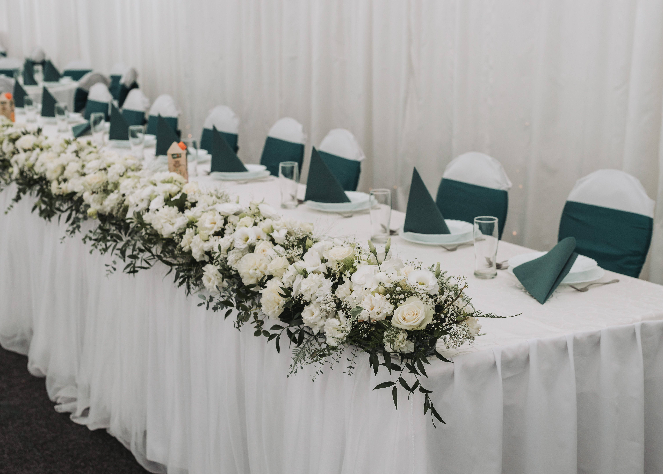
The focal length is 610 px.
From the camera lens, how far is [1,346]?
3182 mm

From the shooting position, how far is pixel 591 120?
2982mm

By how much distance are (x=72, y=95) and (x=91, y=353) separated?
5.30m

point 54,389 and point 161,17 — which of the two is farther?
point 161,17

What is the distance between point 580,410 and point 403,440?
46cm

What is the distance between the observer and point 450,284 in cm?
118

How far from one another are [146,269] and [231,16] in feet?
13.3

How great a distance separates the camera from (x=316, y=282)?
122cm

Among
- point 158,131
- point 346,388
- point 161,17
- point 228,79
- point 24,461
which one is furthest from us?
point 161,17

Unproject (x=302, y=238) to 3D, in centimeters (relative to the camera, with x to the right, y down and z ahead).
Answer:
(-7, 0, 150)

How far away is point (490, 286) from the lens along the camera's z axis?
5.22ft

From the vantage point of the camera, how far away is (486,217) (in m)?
1.59

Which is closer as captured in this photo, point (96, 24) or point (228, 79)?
point (228, 79)

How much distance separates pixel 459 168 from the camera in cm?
267

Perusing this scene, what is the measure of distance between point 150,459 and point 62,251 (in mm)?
988

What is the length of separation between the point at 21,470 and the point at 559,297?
1.90 metres

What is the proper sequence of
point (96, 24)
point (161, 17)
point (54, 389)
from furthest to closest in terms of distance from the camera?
point (96, 24) → point (161, 17) → point (54, 389)

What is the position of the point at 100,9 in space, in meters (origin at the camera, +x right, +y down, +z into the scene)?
(-3.09, -3.05, 8.20)

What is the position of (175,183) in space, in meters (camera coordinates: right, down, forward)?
(-0.53, -0.18, 2.06)

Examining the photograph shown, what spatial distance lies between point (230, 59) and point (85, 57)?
427 centimetres

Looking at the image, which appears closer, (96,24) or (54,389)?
(54,389)

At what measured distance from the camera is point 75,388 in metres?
2.60

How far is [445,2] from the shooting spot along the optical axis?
11.8 ft
